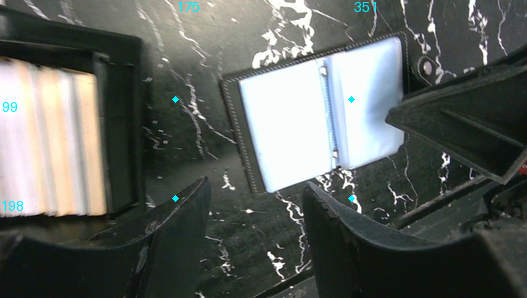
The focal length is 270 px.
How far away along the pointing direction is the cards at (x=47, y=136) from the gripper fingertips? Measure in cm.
1.5
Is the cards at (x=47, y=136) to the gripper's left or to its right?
left
